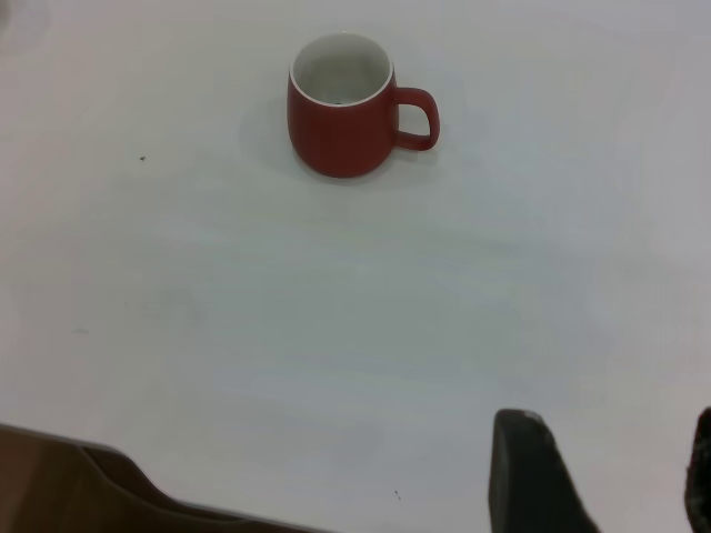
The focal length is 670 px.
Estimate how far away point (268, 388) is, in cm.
48.8
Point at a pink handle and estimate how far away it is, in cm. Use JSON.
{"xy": [420, 99], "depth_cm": 53.5}
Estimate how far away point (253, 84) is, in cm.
63.1
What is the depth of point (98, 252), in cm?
54.8
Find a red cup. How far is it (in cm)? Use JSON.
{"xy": [361, 102], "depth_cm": 50.1}
